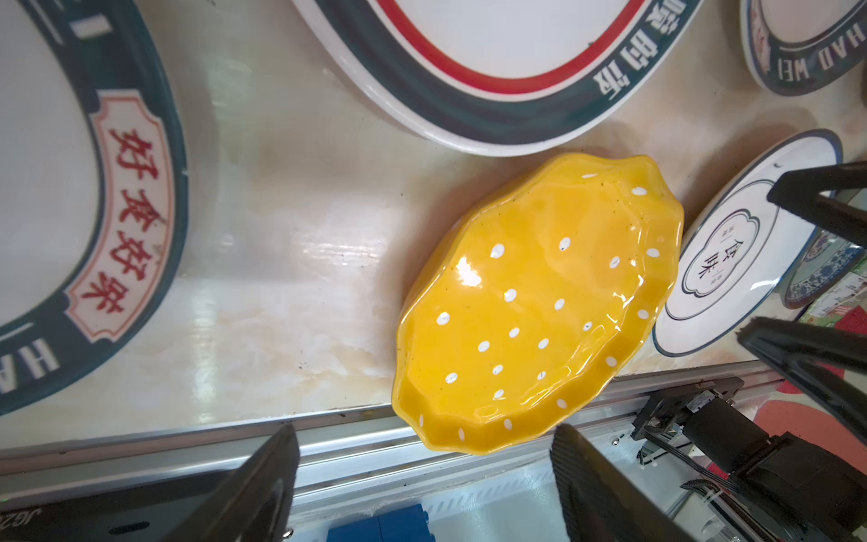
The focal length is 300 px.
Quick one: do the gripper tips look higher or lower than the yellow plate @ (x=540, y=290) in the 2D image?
lower
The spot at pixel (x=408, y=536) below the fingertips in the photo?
yes
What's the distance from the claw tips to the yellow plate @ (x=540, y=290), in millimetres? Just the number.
121
